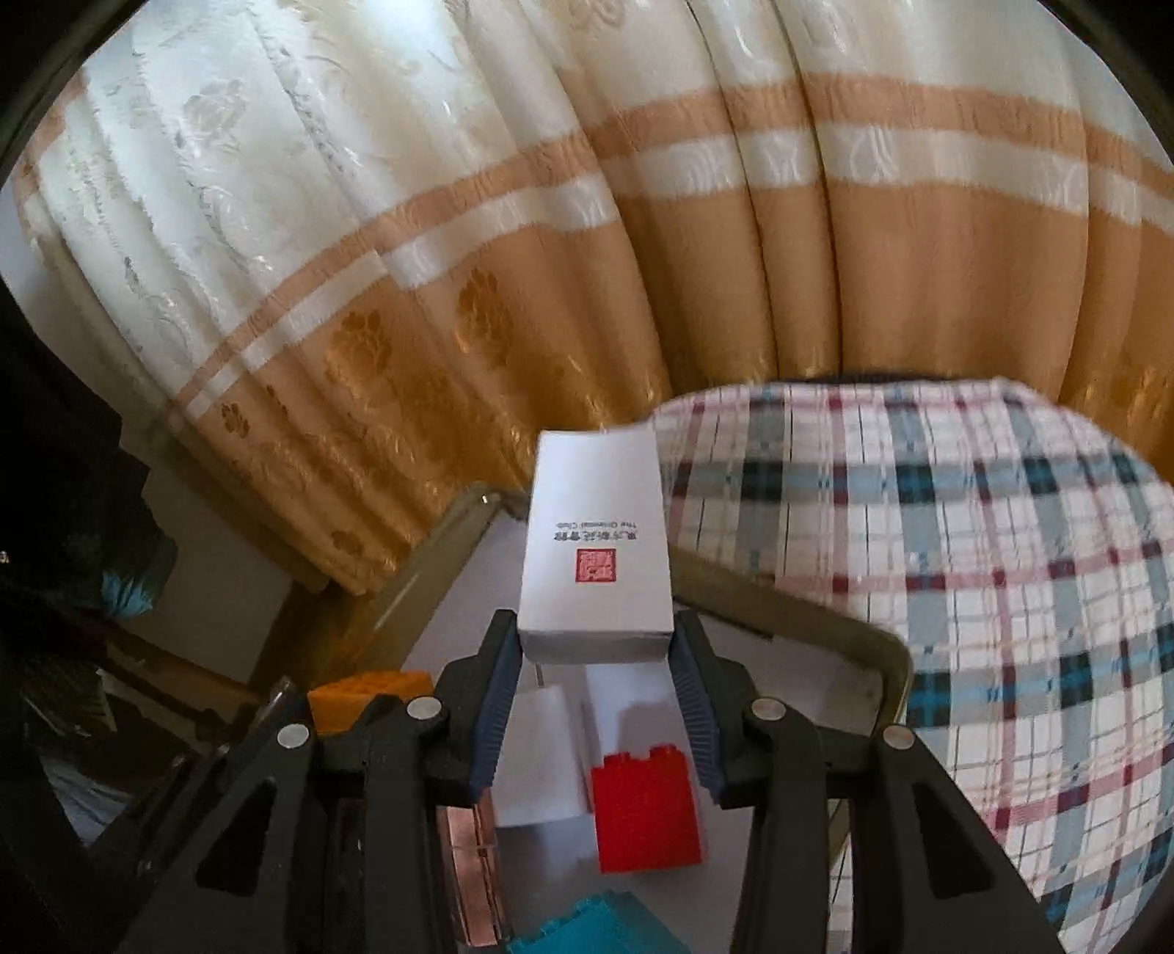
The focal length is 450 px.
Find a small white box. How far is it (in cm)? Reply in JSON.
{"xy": [596, 591], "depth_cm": 11.9}
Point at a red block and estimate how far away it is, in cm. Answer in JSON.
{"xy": [646, 816], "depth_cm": 11.3}
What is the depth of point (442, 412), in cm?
51.5
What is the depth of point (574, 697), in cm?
17.3
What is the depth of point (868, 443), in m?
0.202
